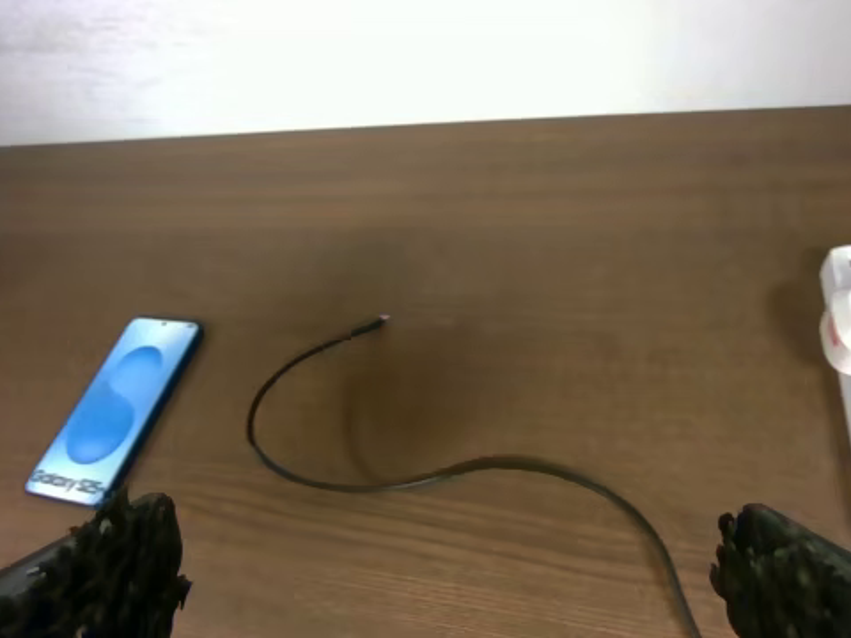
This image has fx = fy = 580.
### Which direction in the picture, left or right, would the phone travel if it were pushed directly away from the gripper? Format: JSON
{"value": "left"}

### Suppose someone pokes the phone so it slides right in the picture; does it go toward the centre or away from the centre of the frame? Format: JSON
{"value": "toward the centre"}

